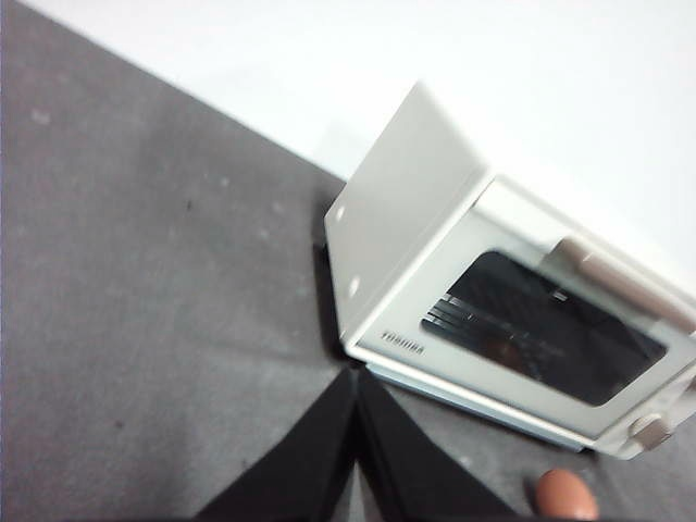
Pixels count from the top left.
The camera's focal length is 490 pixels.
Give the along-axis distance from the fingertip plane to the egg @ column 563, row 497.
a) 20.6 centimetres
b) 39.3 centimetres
a)
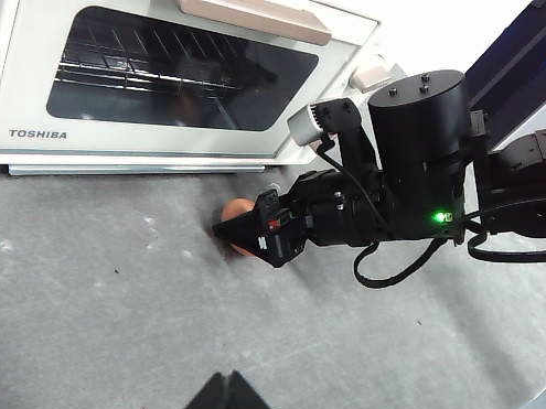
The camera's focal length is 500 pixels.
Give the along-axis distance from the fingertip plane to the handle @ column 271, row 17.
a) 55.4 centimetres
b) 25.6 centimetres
b)
